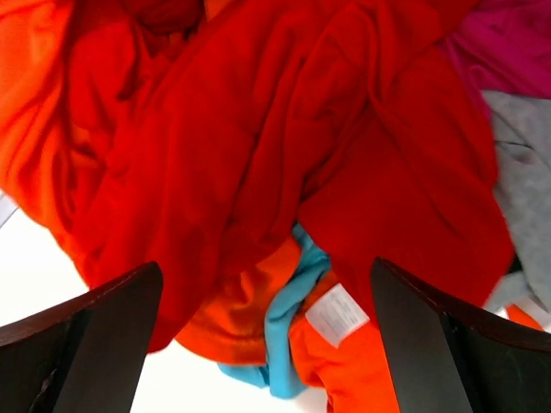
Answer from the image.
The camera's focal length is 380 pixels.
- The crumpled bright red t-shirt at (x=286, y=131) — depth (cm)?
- It's about 18 cm away.
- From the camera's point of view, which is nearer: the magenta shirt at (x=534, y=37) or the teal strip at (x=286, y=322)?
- The magenta shirt is in front.
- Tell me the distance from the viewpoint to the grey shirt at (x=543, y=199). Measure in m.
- The grey shirt at (x=543, y=199) sits about 0.18 m away.
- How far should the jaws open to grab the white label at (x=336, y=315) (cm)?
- Best guess: 3 cm.
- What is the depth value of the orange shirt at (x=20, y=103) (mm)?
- About 164 mm.
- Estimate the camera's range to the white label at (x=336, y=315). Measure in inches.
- The depth is 8 in.
